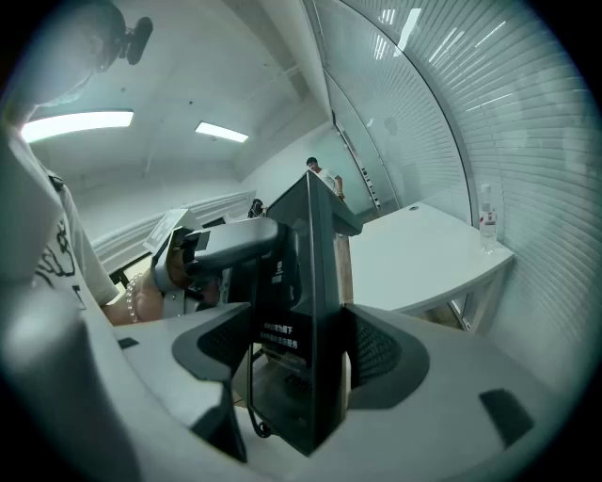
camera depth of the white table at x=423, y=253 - 534 mm
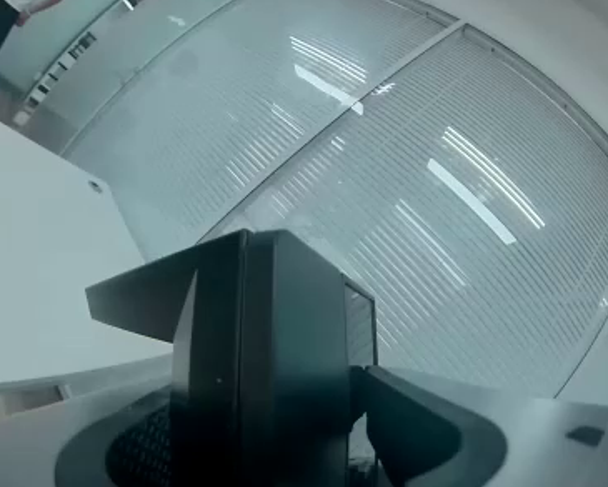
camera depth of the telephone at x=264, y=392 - 76 mm
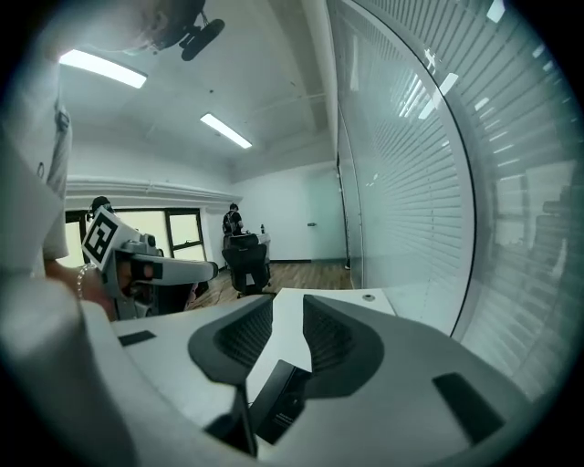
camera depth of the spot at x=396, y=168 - 451 mm
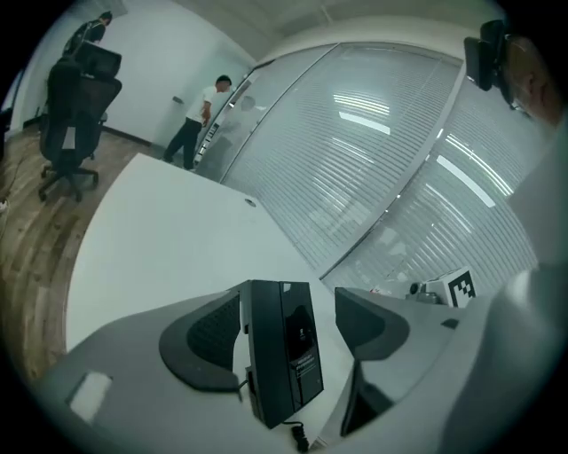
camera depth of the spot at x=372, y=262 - 421 mm
